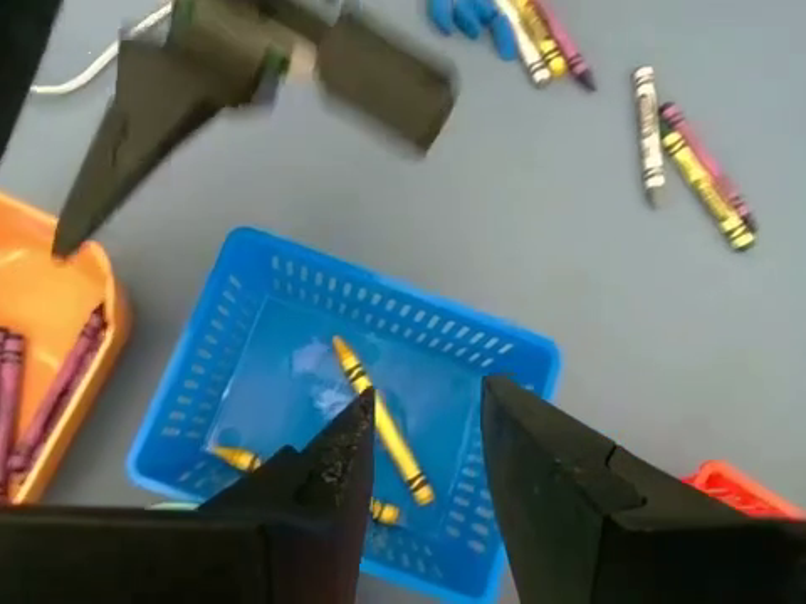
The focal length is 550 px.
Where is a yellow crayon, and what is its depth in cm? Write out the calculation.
Location: (731, 223)
Edges: (664, 133), (747, 247)
Size in pixels = sqrt((747 - 664)^2 + (247 - 133)^2) = 141 px
Physical size ≈ 8.2 cm
Depth = focal length * physical size / size in pixels = 550 * 8.2 / 141 = 32.0 cm
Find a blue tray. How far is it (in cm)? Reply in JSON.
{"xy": [252, 388], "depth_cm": 27.0}
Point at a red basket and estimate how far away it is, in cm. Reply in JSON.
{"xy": [719, 479], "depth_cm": 22.7}
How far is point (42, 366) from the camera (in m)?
0.262
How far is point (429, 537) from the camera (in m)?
0.259
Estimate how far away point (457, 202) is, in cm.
30.4
